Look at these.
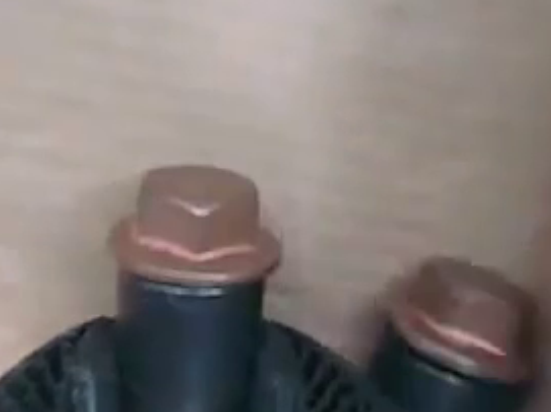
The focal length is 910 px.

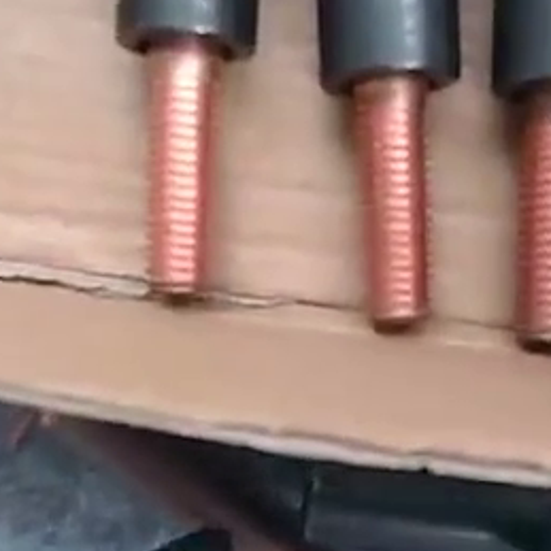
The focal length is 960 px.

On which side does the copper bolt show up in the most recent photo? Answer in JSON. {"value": "right"}
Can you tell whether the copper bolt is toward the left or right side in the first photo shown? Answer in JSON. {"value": "right"}
